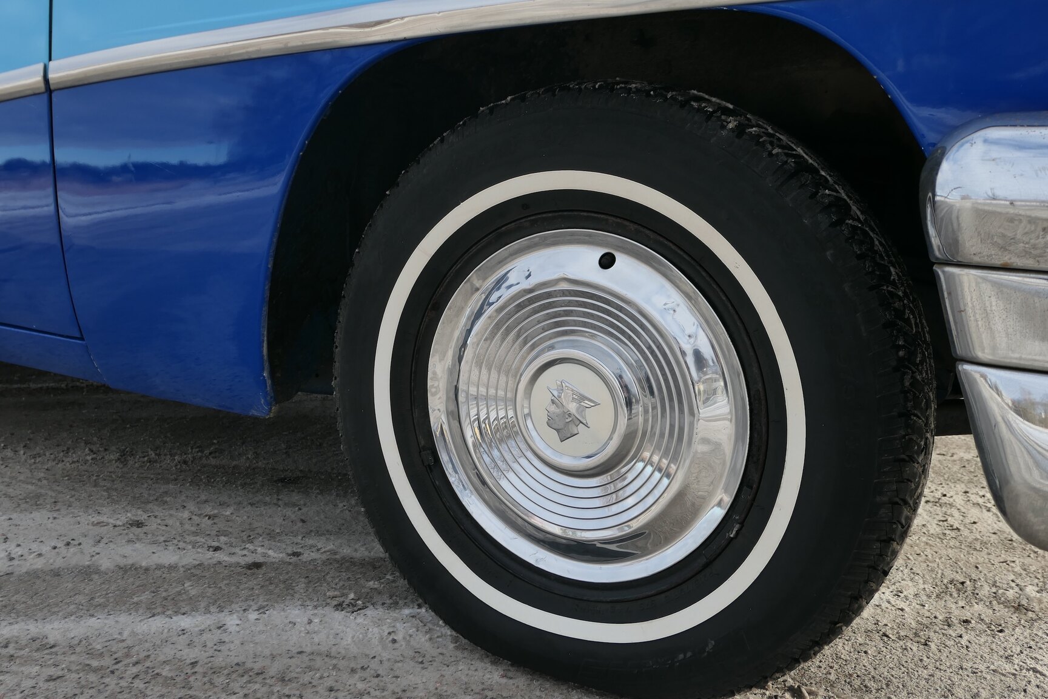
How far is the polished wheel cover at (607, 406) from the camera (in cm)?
89.3
